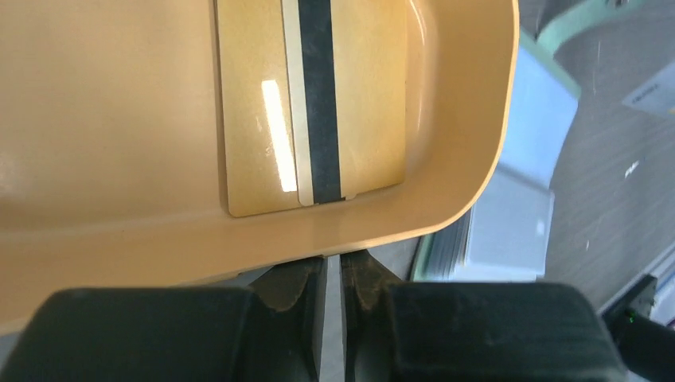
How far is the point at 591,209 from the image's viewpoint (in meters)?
0.300

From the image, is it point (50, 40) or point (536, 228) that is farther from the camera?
point (536, 228)

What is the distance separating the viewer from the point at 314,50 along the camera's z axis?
12.8cm

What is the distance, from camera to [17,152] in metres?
0.095

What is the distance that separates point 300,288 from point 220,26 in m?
0.088

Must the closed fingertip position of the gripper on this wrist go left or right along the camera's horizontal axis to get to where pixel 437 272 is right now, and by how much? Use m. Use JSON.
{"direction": "right", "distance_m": 0.055}

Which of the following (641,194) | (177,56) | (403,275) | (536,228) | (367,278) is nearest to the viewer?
(367,278)

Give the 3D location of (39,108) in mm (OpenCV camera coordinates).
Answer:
(-83, -24, 95)

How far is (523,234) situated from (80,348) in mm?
223

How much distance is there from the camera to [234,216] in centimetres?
12.9

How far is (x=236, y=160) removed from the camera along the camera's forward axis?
12.5 cm

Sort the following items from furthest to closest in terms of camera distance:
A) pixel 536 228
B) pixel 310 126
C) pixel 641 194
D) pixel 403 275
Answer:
pixel 641 194 → pixel 536 228 → pixel 403 275 → pixel 310 126

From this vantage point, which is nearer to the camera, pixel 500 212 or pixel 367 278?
pixel 367 278

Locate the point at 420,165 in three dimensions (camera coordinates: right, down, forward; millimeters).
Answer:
(38, -13, 155)

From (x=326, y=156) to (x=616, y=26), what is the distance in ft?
0.855

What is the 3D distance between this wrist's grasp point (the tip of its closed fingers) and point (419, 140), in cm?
5.8

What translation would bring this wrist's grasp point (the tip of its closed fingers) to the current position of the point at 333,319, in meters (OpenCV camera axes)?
(0.000, 0.044, 0.018)

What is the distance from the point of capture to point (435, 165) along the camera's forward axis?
15.1 cm

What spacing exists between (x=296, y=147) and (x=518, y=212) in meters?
0.144

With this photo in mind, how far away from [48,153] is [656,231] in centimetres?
57.4

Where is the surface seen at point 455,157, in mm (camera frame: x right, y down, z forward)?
(50, -15, 145)

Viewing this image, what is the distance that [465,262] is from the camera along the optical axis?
6.82 inches

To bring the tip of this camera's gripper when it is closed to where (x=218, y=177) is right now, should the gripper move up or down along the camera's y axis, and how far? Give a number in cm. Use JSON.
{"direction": "up", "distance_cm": 2.4}

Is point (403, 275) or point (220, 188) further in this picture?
point (403, 275)

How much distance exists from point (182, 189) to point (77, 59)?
0.048 m

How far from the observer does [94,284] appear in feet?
0.310

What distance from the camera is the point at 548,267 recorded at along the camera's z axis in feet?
0.925
